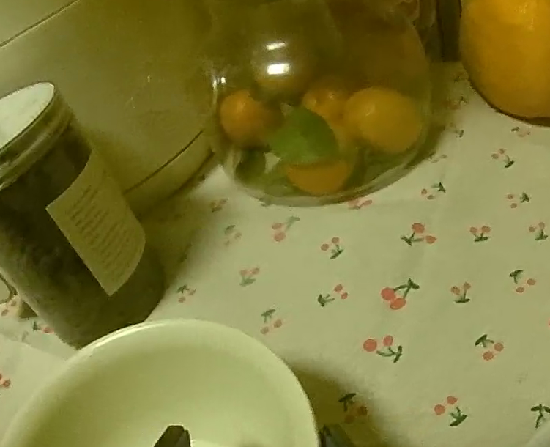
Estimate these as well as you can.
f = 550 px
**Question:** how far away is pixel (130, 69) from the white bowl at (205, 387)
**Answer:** approximately 19cm

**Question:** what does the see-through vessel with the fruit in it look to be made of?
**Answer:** clear glass, or maybe clear plastic

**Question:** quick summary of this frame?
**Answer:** A pale bowl, a dark jar with a label and a clear vessel holding orange fruit and a green leaf sit on a cherry-print cloth.

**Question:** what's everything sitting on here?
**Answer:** a pale cloth with a printed pattern

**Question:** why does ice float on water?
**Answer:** Ice is less dense than liquid water, because water expands as it freezes.

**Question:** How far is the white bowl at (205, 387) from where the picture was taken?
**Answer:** approximately 17cm

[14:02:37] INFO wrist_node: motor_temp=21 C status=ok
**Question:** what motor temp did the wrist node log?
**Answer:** It logged a motor temp of 21 C.

